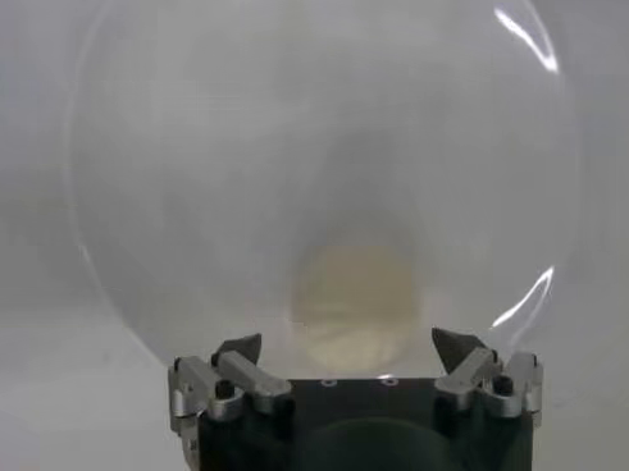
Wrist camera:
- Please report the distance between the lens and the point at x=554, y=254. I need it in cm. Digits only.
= 29.3
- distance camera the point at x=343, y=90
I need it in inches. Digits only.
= 10.4
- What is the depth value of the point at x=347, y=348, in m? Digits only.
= 0.269
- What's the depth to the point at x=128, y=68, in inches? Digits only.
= 9.3
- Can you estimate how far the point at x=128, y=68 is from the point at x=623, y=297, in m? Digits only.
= 0.370
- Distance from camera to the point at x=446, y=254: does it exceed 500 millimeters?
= nope
